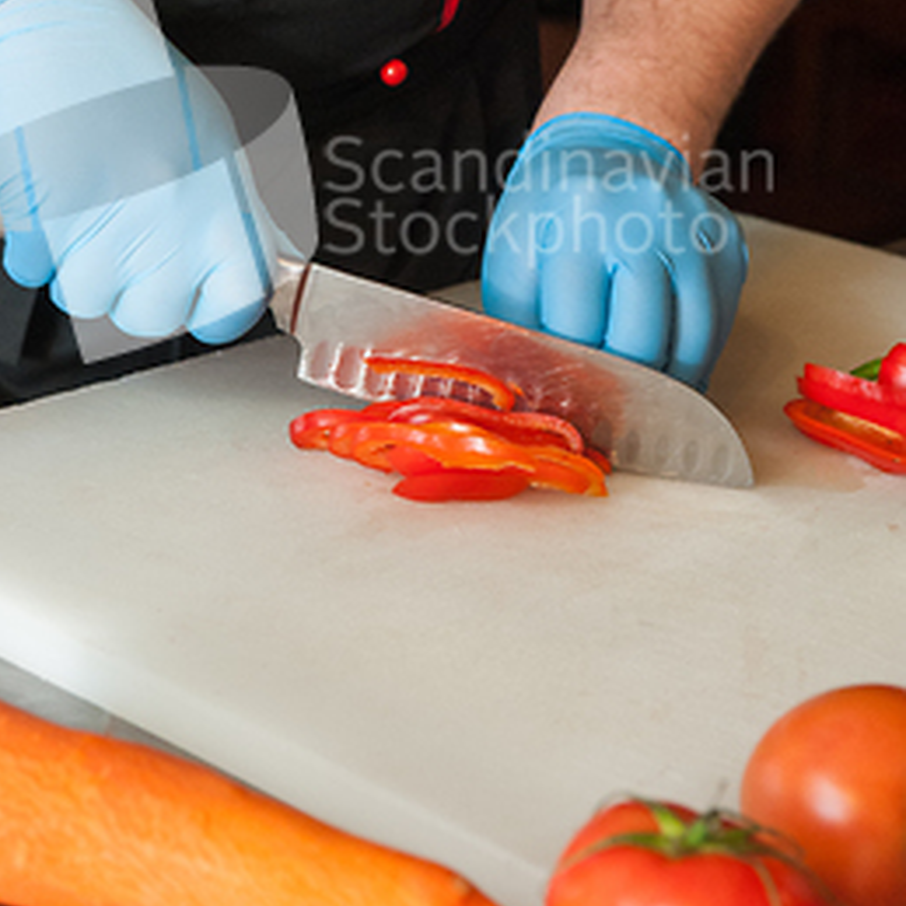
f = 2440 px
Work out how far the red pepper slice at pixel (432, 446) is from the camera's viewpoint. Roughly is fine. Spell it out.
Eighty centimetres

Given the carrot at pixel (127, 844) and the kitchen knife at pixel (512, 355), return the one closer to the camera.
The carrot

Please estimate the real-world length of the red pepper slice at pixel (432, 446), taking its longest visible dimension. Roughly is fine. Spell it out.
Nine centimetres

